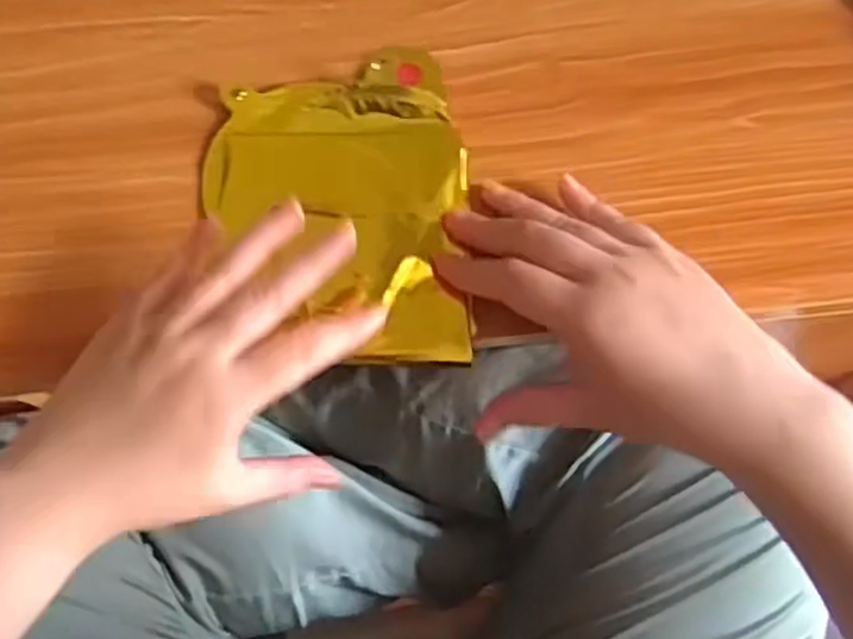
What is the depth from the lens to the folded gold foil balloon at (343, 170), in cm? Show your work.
Edge pixels: (373, 53), (371, 364)
Real size across the view ≈ 15.7 cm
Size in the image = √((373 − 371)² + (364 − 53)²) = 311 px
Focal length ≈ 810 px
Distance = focal length × real size / size in the image = 810 × 15.7 / 311 = 40.9 cm
